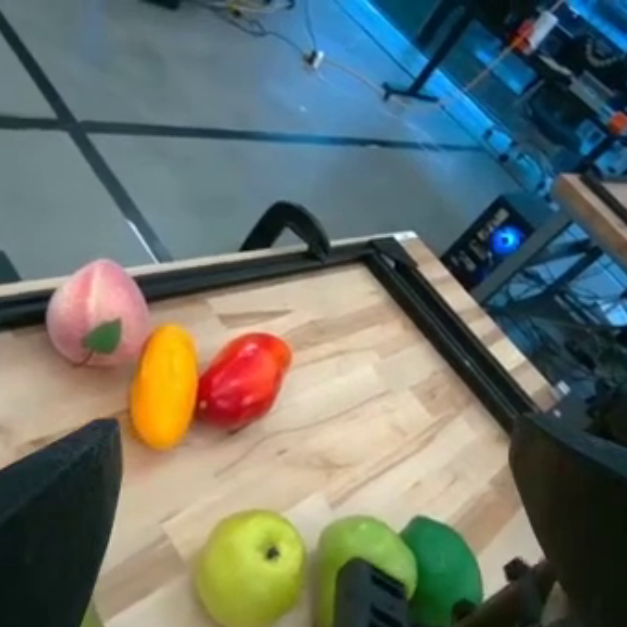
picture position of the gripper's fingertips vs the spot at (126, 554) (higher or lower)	higher
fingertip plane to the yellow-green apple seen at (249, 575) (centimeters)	20.7
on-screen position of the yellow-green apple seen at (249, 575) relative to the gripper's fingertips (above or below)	below
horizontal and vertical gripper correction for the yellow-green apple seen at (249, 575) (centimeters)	1.9 to the left / 21.2 down
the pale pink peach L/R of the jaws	left
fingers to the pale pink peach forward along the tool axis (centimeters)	33.2
